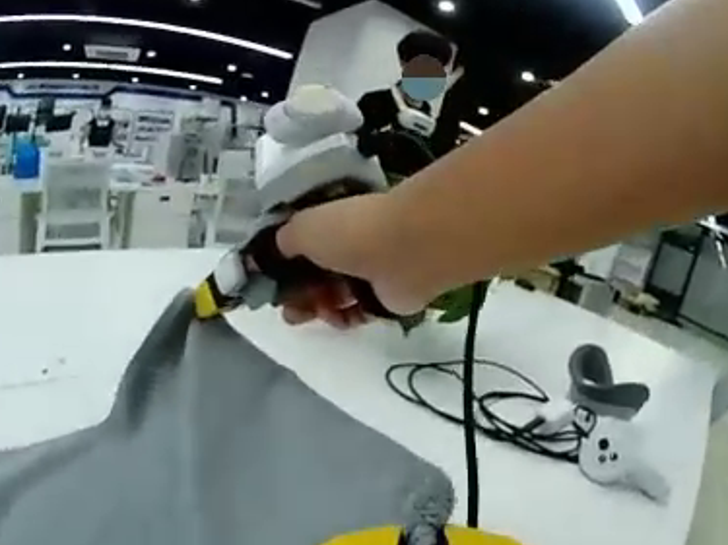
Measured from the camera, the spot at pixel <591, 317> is 1.390 m away.
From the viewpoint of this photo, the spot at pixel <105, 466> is 0.273 m away.
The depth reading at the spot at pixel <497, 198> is 0.152 m.
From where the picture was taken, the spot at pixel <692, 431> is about 0.555 m away.
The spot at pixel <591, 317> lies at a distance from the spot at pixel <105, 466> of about 1.559 m.
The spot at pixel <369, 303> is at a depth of 0.265 m.
